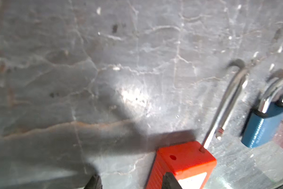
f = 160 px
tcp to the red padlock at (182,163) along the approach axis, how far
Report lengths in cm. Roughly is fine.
1
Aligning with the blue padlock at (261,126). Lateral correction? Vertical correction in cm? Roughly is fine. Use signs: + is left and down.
(-11, 0)
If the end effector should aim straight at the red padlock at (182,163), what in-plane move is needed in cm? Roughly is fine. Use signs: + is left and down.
(-3, 0)
